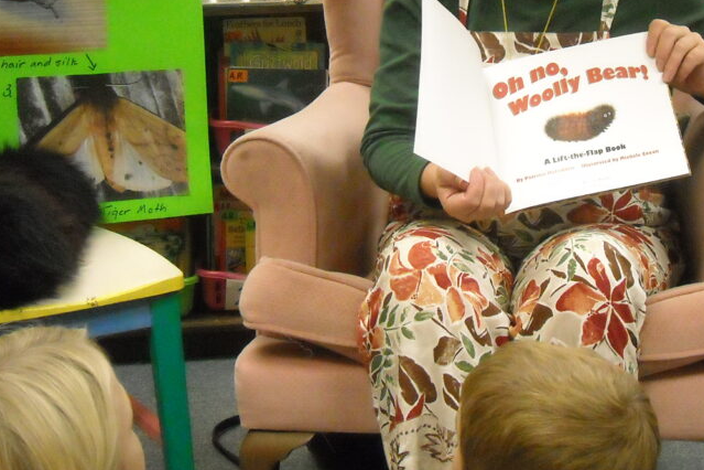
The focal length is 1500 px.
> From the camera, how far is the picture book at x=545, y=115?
2.42 m
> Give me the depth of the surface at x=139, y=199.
2.59 m
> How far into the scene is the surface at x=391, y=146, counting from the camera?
2.44 m
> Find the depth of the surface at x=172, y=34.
2.59 m
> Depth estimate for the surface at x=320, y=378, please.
2.33 m
